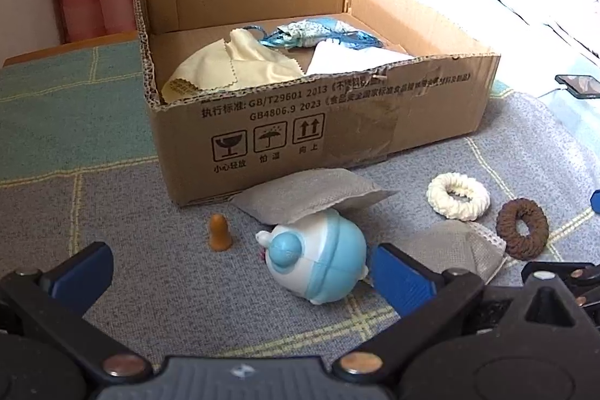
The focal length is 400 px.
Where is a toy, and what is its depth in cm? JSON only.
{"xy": [317, 255], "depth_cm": 17.5}
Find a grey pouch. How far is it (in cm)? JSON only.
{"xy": [281, 201], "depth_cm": 21.3}
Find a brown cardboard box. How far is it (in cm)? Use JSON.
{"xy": [221, 142], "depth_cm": 22.3}
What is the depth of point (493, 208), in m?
0.24
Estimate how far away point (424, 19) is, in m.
0.33
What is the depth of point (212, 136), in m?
0.22
